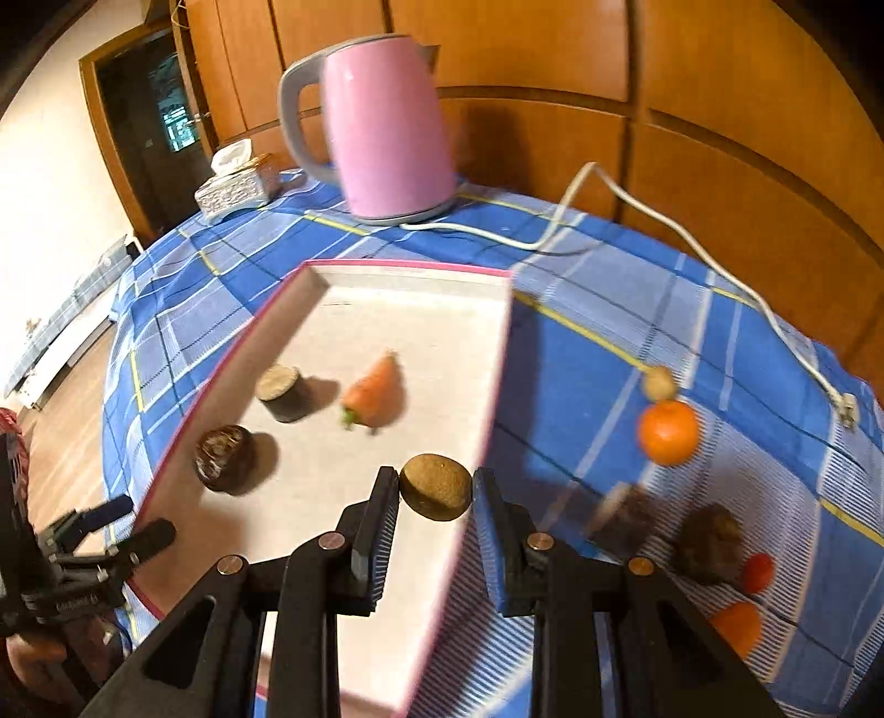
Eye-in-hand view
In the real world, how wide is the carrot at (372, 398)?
~3.2 centimeters
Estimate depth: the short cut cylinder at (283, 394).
~19.6 centimeters
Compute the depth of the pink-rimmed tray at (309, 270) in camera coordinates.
~28.9 centimeters
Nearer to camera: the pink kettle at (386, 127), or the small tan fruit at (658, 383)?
the small tan fruit
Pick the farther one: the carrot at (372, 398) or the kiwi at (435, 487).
the carrot
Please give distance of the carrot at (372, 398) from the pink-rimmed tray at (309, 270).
~16.6 centimeters
